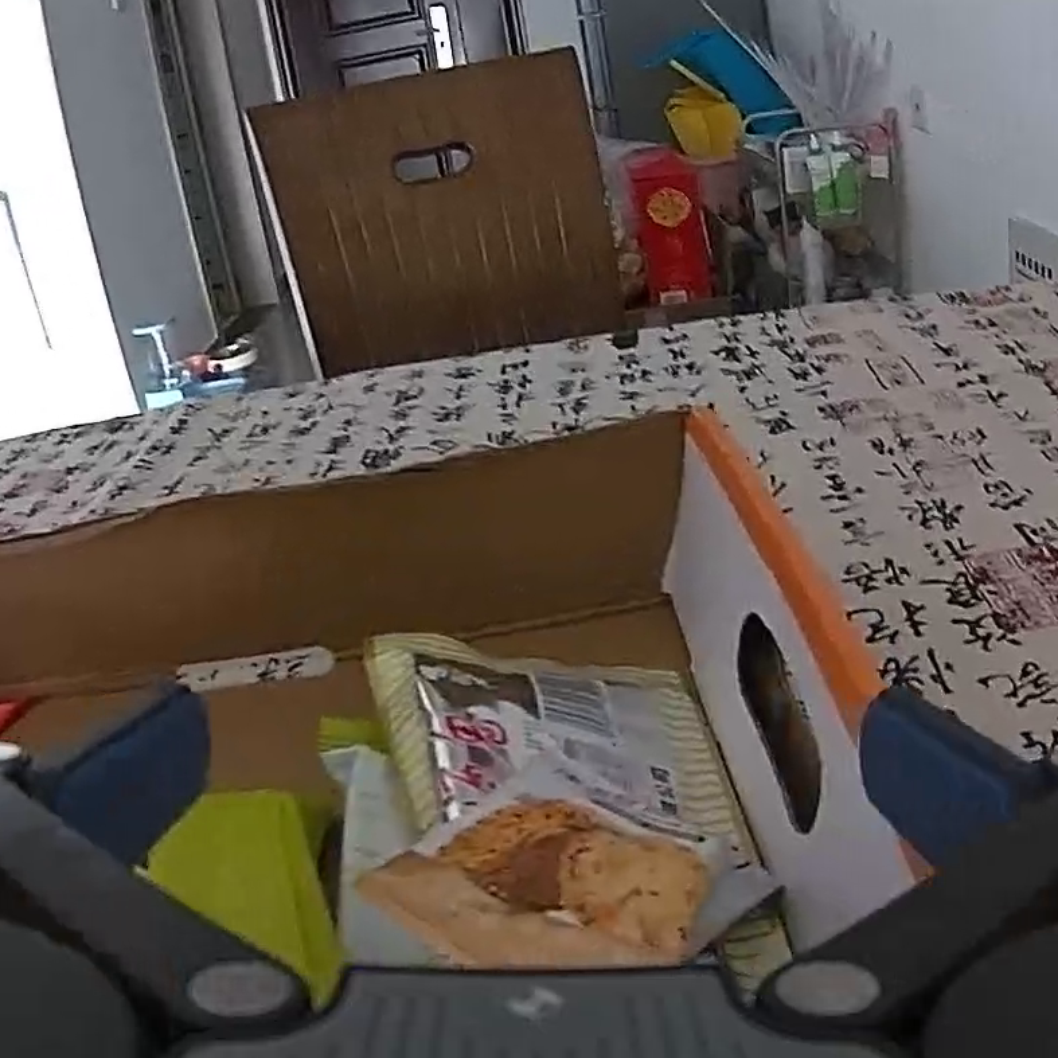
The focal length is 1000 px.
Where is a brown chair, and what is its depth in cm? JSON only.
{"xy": [436, 217], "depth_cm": 112.1}
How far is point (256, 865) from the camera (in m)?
0.21
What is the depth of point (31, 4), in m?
2.26
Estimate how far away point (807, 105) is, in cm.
232.6
